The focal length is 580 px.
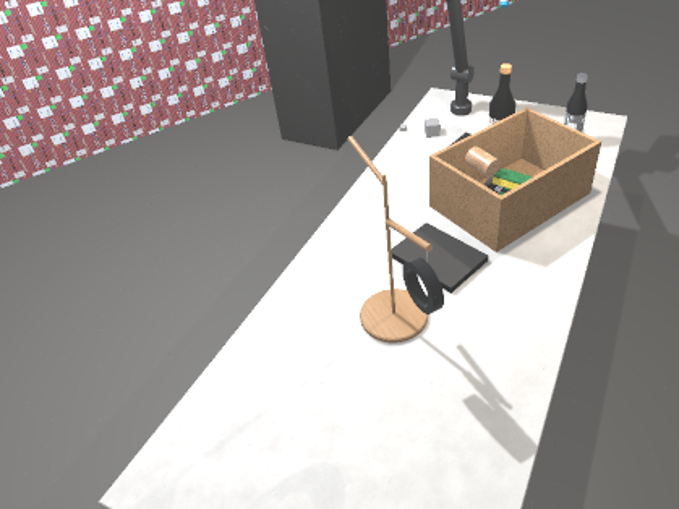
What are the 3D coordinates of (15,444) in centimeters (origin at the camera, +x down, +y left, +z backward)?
(65.3, 110.9, -208.4)

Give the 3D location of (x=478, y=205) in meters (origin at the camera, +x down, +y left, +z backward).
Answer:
(-0.125, -0.352, -1.436)

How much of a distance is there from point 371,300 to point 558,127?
2.422 ft

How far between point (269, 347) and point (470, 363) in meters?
0.447

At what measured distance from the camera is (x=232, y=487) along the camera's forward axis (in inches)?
42.93

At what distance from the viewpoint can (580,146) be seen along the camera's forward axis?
1.541 meters

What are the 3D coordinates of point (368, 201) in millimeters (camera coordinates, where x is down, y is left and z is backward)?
(-154, -86, -1682)

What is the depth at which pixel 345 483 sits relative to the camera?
1.067 meters

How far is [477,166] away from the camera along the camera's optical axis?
1524 mm

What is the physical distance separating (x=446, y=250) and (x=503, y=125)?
1.429 feet

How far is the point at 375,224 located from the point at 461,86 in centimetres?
66.3

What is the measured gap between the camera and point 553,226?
1517 mm

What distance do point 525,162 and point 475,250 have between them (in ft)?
1.491

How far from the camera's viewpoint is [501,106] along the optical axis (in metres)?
1.628

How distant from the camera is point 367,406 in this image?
118.1cm

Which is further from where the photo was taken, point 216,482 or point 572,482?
point 572,482

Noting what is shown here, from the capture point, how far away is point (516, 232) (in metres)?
1.473

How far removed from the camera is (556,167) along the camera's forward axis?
4.672 feet

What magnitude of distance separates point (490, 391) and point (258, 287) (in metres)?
1.506
